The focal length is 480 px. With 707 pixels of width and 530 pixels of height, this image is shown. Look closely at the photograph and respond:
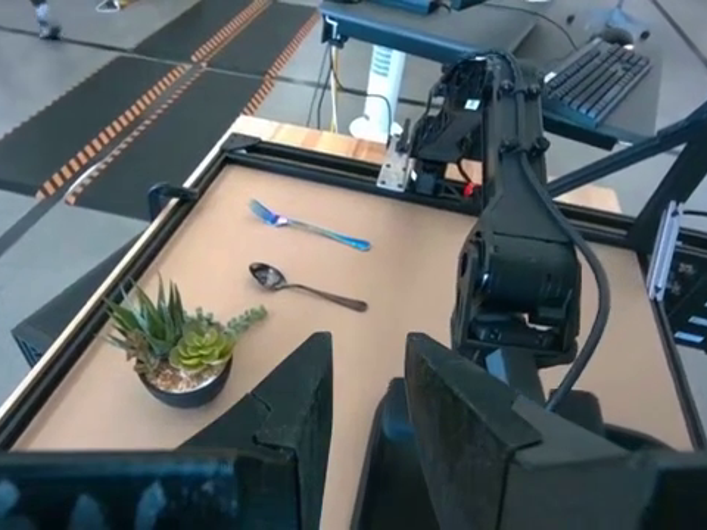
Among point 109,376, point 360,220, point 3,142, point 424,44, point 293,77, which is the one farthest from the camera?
point 293,77

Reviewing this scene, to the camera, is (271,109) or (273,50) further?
(273,50)

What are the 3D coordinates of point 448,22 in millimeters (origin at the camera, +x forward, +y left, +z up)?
(1452, -284, 728)

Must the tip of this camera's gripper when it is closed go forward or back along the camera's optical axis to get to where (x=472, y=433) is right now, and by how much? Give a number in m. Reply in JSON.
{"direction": "back", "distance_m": 0.040}

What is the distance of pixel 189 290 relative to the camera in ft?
2.221

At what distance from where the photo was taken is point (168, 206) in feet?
2.576

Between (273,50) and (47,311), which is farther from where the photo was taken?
(273,50)

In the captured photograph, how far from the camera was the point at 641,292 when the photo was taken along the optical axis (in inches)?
33.46

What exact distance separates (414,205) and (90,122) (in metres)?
2.605

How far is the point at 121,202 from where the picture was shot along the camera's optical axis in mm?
2273

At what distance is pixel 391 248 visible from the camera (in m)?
0.818

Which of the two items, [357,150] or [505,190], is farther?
[357,150]

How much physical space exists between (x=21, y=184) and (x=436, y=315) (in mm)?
2431

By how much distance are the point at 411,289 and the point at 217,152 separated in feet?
1.575

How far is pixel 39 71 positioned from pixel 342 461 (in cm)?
374.1

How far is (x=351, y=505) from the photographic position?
490 millimetres

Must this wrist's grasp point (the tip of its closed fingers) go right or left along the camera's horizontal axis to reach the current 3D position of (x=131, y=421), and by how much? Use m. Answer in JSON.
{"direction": "left", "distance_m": 0.255}

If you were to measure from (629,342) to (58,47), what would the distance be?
13.699ft

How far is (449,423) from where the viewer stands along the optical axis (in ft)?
0.256

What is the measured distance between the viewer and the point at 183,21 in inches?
161.95

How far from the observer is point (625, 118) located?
1.214m

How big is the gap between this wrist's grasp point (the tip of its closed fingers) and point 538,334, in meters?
0.279

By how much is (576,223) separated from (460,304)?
69.1 centimetres

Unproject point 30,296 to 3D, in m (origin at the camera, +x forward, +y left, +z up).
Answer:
(1.810, 1.284, -0.126)

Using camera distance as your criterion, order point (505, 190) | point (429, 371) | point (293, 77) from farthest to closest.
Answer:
point (293, 77)
point (505, 190)
point (429, 371)

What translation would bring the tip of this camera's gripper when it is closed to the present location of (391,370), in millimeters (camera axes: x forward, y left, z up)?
(518, -45, -118)

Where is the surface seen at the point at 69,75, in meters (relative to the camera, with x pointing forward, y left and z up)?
(3.154, 1.945, 1.299)
